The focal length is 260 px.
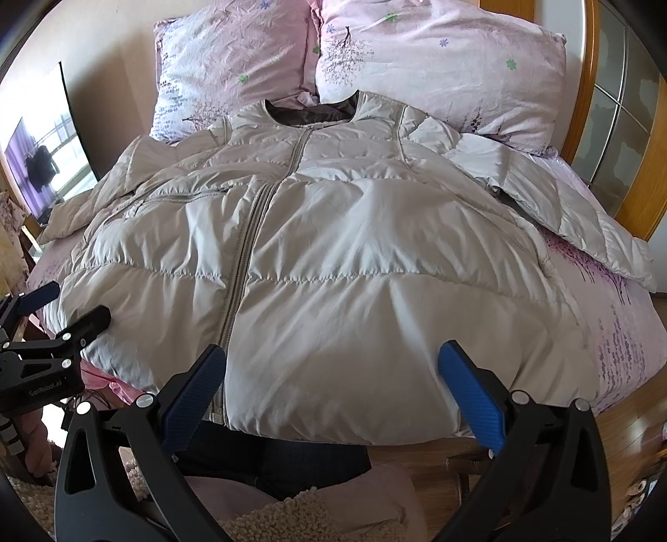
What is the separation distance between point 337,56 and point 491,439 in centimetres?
56.0

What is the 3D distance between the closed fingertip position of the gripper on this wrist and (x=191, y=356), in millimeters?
86

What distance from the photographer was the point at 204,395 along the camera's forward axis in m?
0.08

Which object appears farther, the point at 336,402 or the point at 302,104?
the point at 302,104

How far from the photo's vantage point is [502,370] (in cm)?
10.9

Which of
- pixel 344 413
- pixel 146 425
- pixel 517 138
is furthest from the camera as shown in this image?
pixel 517 138

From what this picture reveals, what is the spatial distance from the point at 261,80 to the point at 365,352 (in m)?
0.56

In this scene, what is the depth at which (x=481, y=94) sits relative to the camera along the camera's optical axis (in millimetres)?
299

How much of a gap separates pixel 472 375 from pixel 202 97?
61.0cm

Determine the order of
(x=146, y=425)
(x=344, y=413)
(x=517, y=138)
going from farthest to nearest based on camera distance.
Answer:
(x=517, y=138), (x=344, y=413), (x=146, y=425)

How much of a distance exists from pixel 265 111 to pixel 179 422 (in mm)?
478

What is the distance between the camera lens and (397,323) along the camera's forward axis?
121 millimetres

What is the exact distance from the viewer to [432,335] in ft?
0.38

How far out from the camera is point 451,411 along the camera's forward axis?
0.341 feet

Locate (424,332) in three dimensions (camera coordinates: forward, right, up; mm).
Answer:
(117, 45, -29)

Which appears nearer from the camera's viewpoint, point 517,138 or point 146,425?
point 146,425

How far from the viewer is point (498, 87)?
0.898ft

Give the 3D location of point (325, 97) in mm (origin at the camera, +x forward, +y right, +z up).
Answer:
(426, -13, 352)

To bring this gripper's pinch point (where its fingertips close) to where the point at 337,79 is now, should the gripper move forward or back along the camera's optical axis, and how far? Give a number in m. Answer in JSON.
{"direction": "forward", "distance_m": 0.264}

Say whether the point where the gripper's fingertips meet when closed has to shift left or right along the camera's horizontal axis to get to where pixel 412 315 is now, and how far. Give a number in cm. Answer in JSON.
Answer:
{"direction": "right", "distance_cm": 3.9}

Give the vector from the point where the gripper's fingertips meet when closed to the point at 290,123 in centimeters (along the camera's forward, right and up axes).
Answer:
(26.9, -7.6, 30.5)

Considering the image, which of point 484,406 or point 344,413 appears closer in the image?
point 484,406

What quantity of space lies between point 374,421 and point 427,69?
48.9 centimetres

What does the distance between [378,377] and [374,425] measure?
25 millimetres

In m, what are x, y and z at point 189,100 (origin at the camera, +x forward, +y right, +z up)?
(0.387, -0.302, 0.365)

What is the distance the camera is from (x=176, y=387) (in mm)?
71

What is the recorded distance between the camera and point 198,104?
15.87 inches
